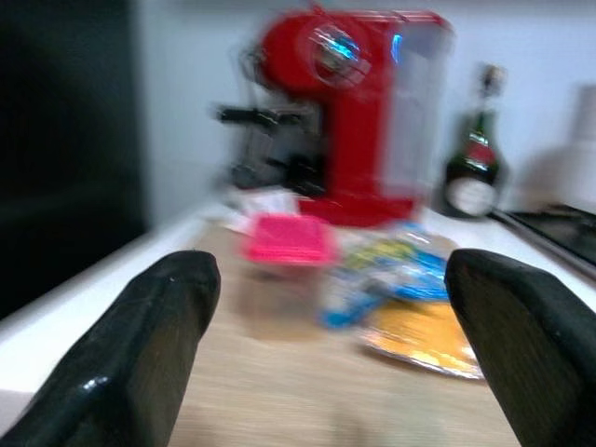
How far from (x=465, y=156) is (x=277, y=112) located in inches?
12.01

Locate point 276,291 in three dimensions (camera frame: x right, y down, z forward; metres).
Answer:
(-0.017, 0.046, 0.256)

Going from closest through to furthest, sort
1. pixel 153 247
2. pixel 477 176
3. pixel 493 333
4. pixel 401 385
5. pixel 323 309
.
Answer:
pixel 493 333 < pixel 401 385 < pixel 323 309 < pixel 153 247 < pixel 477 176

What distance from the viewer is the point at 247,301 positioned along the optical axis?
301 mm

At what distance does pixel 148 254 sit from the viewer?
390 mm

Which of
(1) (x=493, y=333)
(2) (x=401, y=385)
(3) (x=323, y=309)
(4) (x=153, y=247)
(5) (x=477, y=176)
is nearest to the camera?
(1) (x=493, y=333)

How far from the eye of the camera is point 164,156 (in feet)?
2.613

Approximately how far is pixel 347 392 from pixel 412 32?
0.422m

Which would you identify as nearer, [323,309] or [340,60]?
[323,309]

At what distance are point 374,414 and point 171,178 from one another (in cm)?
70.9

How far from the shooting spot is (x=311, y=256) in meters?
0.240

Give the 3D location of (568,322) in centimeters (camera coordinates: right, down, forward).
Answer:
(4.3, 1.6, 6.1)

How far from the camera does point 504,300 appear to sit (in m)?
0.075

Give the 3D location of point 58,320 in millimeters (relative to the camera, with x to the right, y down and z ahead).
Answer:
(-169, 68, 263)

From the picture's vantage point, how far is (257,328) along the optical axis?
268 millimetres

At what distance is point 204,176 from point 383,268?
58.1cm

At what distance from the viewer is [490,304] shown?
8.1cm

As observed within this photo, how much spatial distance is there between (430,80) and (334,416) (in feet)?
1.452

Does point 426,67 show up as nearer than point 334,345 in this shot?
No

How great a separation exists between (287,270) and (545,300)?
0.189m

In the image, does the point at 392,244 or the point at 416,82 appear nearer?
the point at 392,244

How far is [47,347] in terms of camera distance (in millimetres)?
234

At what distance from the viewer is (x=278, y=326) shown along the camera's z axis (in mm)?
271
